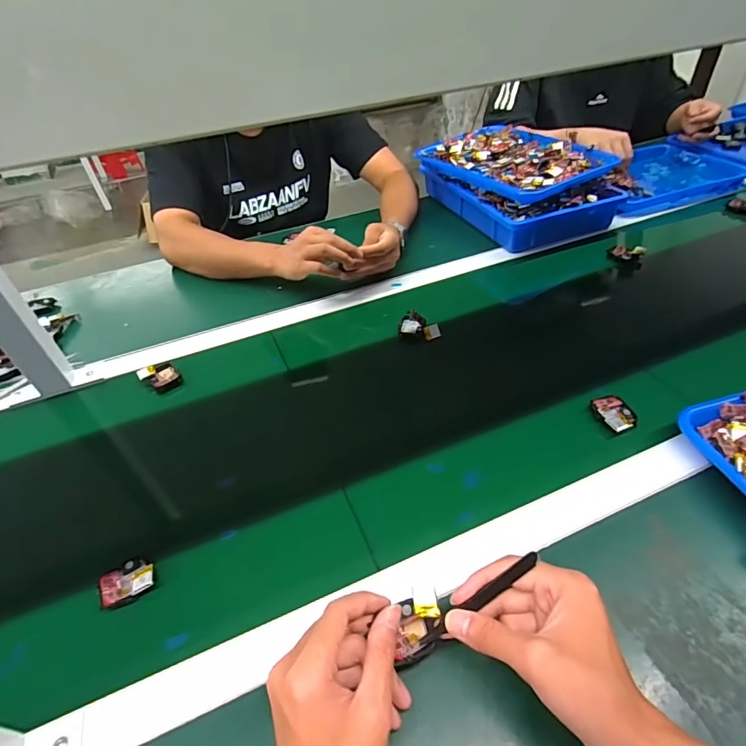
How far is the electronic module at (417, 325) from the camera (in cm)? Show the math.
Edges: (398, 326), (441, 333)
Actual span ≈ 6.3 cm
Span in the image = sqrt((441 - 398)^2 + (333 - 326)^2) = 44 px
Focal length ≈ 440 px
Distance = focal length * actual span / span in the image = 440 * 6.3 / 44 = 63.0 cm
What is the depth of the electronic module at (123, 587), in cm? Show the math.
Edges: (100, 598), (154, 568)
Actual span ≈ 5.6 cm
Span in the image = sqrt((154 - 100)^2 + (598 - 568)^2) = 62 px
Distance = focal length * actual span / span in the image = 440 * 5.6 / 62 = 39.7 cm
